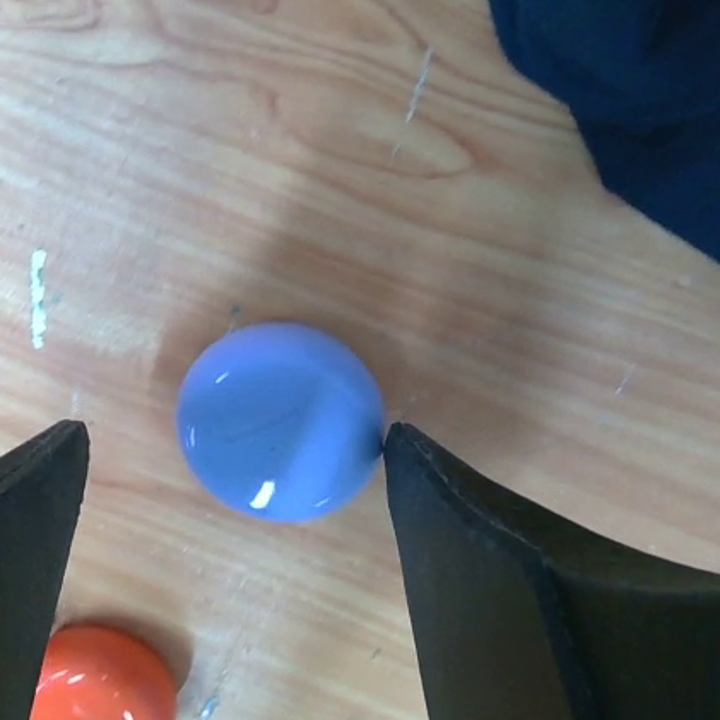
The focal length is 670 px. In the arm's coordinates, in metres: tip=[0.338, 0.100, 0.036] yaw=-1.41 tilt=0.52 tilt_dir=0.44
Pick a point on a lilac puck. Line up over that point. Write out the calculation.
Lilac puck: pixel (281, 416)
Where the gripper would land: (235, 438)
Gap right in the image ~ 0.010 m
Gap up in the image ~ 0.005 m
Image right, in the arm's axes = (cos(yaw), sin(yaw)) = (cos(-1.41), sin(-1.41)) = (0.160, -0.987)
Image up, in the arm's axes = (-sin(yaw), cos(yaw)) = (0.987, 0.160)
Move = gap right * image right + gap up * image up = 0.010 * (0.160, -0.987) + 0.005 * (0.987, 0.160) = (0.007, -0.009) m
Goal = tip + move = (0.338, 0.100) + (0.007, -0.009) = (0.345, 0.091) m
Distance to move = sqrt(0.007**2 + (-0.009)**2) = 0.011 m
Lined up to begin with (within 0.02 m)? 0.011 < 0.02, so yes
